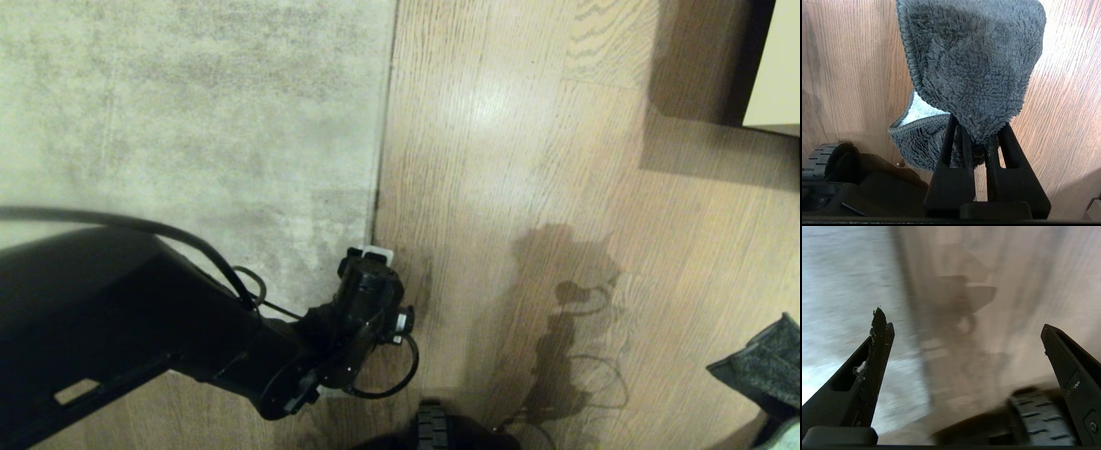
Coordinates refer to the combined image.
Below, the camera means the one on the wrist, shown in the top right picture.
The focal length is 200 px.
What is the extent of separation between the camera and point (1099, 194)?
1.696ft

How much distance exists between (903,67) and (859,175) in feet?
0.98

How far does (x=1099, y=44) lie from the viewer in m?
0.38

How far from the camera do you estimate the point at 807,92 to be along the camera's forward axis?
18.32 inches

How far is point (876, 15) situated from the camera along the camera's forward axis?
0.39 meters

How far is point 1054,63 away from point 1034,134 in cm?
16.5

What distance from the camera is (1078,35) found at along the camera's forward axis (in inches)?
14.94

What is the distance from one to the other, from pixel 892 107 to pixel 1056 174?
440mm

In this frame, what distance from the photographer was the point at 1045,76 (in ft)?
1.36

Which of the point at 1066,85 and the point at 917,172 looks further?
the point at 917,172

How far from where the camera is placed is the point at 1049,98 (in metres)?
0.43

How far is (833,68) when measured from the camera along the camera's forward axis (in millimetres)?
439

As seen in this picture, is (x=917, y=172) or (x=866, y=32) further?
(x=917, y=172)

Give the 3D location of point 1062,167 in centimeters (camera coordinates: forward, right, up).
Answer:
(49.3, 28.1, -14.1)

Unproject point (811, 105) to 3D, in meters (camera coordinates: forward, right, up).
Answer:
(0.477, -0.325, 0.015)

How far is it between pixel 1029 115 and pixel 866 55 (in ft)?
1.24
